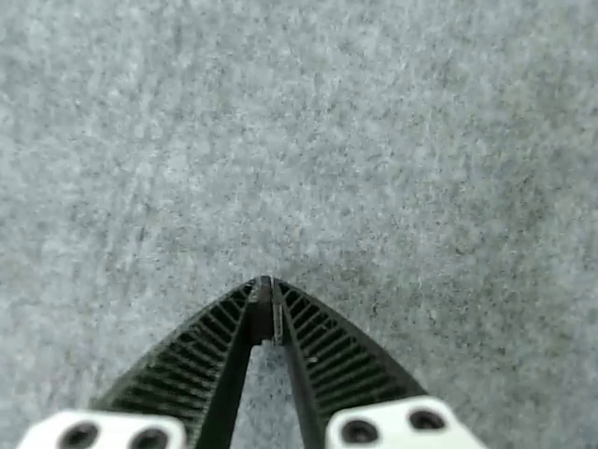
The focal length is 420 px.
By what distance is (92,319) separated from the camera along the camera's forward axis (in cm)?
13.6

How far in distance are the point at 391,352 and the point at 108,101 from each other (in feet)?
0.40

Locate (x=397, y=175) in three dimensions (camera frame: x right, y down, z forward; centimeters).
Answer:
(3.5, -1.4, 13.5)

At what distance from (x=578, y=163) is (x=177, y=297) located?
0.13m

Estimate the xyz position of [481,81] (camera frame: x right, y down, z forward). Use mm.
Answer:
(62, -44, 136)

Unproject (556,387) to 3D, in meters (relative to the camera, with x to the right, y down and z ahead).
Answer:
(0.081, 0.051, 0.128)

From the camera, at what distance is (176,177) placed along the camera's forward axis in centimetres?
13.8

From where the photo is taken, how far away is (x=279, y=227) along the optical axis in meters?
0.14

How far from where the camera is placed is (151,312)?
0.14 metres

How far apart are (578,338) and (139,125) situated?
0.15 m

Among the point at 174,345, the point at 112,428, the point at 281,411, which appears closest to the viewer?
the point at 112,428

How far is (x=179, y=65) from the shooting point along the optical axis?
14.1 centimetres

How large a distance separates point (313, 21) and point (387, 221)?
7.0 centimetres

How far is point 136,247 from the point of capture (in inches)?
5.40

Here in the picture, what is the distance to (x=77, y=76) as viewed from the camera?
0.14m

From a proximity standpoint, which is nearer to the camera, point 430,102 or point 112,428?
point 112,428

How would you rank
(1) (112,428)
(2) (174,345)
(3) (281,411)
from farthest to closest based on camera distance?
(3) (281,411), (2) (174,345), (1) (112,428)

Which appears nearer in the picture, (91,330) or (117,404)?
(117,404)

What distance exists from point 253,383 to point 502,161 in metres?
0.10

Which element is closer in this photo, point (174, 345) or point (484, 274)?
point (174, 345)

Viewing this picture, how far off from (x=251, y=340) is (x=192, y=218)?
4.5 cm

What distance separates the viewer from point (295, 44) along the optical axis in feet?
0.46

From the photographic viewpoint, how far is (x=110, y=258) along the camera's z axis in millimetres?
137
